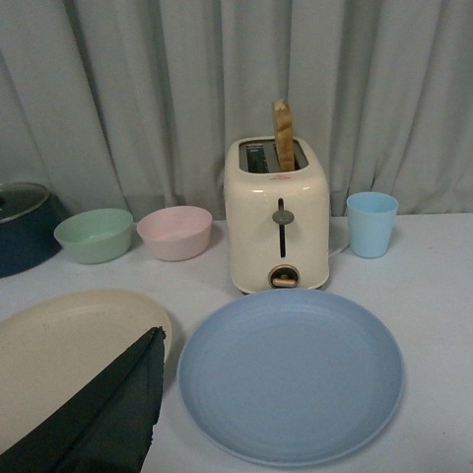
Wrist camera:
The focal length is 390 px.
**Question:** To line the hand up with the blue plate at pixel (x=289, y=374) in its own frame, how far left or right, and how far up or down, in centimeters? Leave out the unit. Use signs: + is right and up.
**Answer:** 0.4, -25.4

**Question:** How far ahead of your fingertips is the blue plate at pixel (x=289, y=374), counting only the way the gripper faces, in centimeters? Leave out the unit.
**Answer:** 20.7

